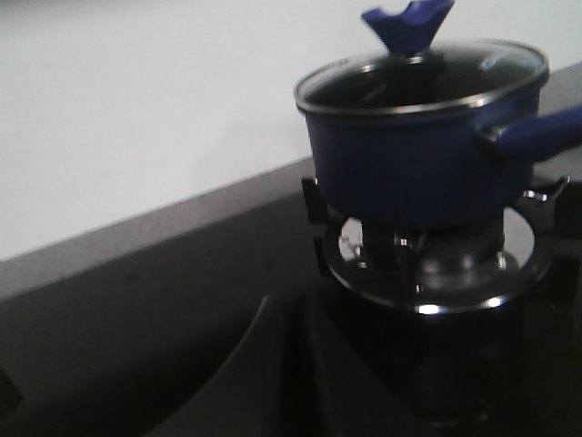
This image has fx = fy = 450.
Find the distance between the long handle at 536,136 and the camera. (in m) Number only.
0.226
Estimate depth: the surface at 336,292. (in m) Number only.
0.356
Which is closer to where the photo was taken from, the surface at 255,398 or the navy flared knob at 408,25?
surface at 255,398
